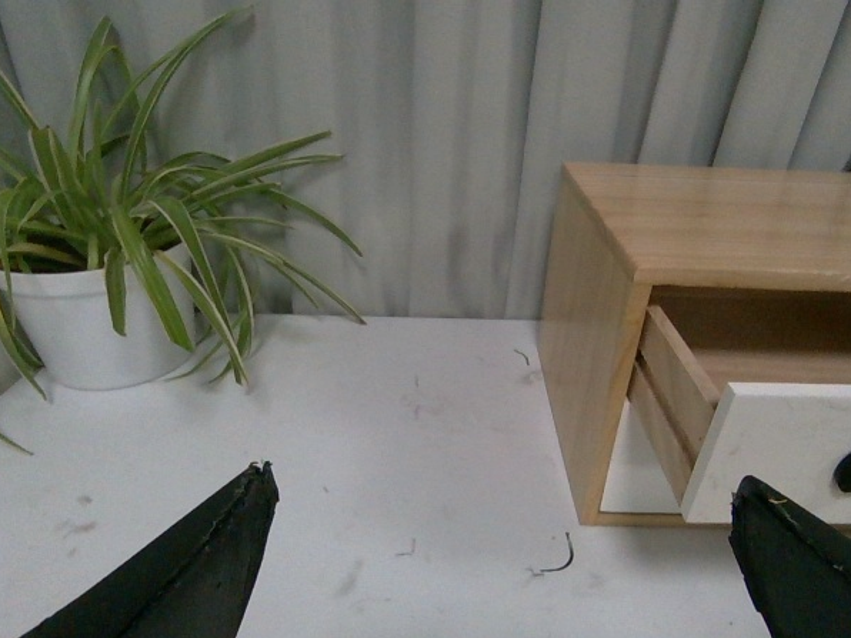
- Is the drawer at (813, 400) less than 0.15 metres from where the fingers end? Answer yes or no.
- No.
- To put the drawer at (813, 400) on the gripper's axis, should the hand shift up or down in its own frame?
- Down.
